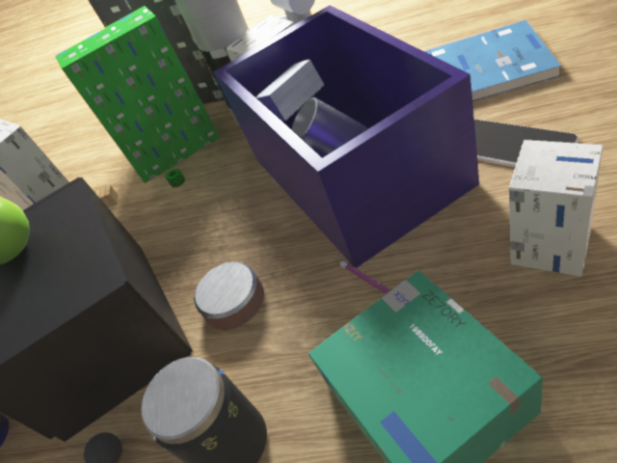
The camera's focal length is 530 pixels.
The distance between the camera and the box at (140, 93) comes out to 82.5 cm.
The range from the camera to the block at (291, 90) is 72.2 cm.
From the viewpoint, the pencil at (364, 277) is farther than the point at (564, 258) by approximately 8.6 cm.
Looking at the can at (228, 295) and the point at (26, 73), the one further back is the point at (26, 73).
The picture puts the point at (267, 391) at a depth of 58.6 cm.
